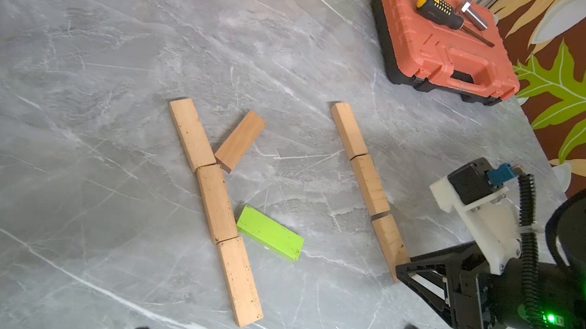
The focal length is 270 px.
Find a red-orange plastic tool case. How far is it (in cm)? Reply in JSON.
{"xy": [434, 56], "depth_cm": 41.8}
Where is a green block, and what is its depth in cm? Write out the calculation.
Location: (255, 225)
Edges: (239, 215), (300, 251)
Size in the image = sqrt((300 - 239)^2 + (251 - 215)^2) = 71 px
Real size ≈ 7.5 cm
Depth = focal length * real size / size in the image = 270 * 7.5 / 71 = 28.5 cm
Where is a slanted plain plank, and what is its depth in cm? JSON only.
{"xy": [229, 155], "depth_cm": 29.6}
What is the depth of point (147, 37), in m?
0.318
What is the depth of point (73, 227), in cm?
23.6
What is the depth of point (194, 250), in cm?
26.6
